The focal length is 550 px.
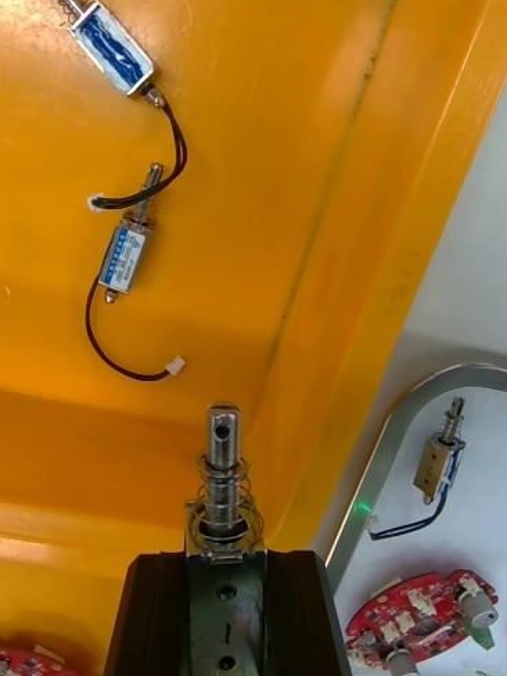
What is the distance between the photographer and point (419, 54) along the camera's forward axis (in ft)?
0.57

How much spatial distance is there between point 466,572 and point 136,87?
0.30 meters

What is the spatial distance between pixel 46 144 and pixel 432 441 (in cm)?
22.2

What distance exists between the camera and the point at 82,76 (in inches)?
7.75

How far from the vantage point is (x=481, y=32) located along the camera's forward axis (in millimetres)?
147

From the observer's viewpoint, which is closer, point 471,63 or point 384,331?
point 471,63

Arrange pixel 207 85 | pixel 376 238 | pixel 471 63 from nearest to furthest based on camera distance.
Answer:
pixel 471 63, pixel 376 238, pixel 207 85

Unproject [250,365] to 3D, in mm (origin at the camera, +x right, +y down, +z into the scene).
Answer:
(-2, 12, 258)

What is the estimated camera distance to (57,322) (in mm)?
238

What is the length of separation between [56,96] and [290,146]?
0.09m

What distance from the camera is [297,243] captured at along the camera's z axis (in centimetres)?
23.5

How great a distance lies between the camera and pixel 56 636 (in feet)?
1.05

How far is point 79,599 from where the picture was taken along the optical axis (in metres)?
0.31

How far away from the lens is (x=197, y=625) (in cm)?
9.8

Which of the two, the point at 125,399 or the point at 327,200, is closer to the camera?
the point at 327,200

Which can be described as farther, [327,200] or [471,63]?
[327,200]

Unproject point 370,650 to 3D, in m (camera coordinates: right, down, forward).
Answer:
(0.070, 0.186, 0.335)

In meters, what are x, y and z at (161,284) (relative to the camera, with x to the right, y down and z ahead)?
(-0.040, -0.023, 0.236)

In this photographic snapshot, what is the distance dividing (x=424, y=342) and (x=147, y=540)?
154 millimetres

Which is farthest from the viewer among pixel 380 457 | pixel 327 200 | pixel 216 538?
pixel 380 457

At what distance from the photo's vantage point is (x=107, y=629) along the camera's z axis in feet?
1.06

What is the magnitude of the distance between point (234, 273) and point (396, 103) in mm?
94

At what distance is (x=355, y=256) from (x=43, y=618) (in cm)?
27.4
